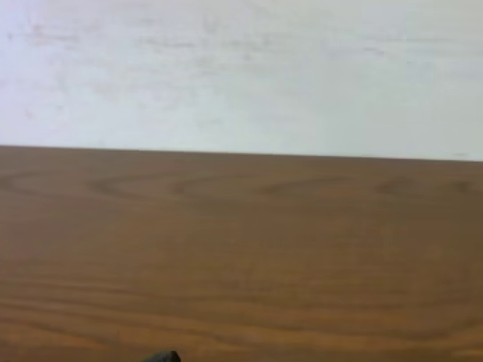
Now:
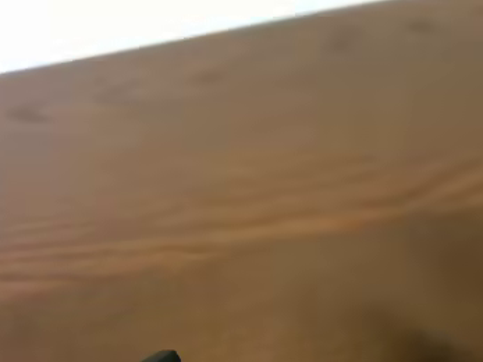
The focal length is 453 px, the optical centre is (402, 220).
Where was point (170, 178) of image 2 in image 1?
[216, 269]
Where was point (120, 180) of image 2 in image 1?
[170, 260]
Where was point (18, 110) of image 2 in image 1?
[100, 181]
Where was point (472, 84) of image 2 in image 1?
out of view
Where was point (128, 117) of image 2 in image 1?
[192, 208]
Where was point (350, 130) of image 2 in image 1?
[386, 262]
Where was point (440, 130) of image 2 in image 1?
[468, 280]
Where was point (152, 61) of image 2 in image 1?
[225, 166]
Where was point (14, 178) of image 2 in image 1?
[77, 238]
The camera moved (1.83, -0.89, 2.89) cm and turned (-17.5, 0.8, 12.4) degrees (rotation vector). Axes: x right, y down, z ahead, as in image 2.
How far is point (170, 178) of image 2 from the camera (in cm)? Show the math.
Match in image 1: (216, 269)
Lens distortion: small
Corrected for the turn = (216, 269) rotated by (17.5, -0.8, -12.4) degrees = (208, 171)
Shift in x = 208 - 170 = 38 px
Pixels from centre = 208 - 402 = -194 px
Depth = (focal length × move right - pixels from centre × move ahead) / shift = (453 × 1.83 - (-194) × 2.89) / 38 = (828.99 - (-560.66)) / 38 = 1389.65 / 38 = 36.6 cm
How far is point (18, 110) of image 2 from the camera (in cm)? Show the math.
Match in image 1: (100, 181)
Lens distortion: too large to triangulate
Estimated depth ≈ 46.3 cm
